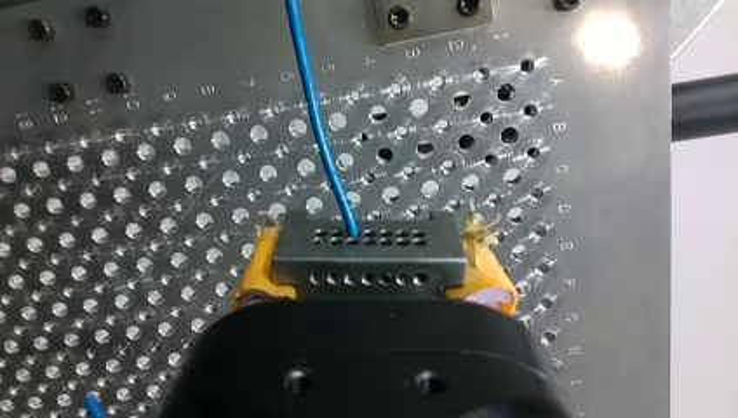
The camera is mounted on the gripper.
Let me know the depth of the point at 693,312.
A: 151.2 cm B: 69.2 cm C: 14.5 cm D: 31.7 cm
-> D
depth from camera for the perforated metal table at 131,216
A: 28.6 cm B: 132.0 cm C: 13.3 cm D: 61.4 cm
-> A
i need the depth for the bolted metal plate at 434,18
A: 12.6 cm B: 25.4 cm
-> B
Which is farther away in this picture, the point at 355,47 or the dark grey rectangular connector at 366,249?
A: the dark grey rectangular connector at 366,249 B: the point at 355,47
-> B
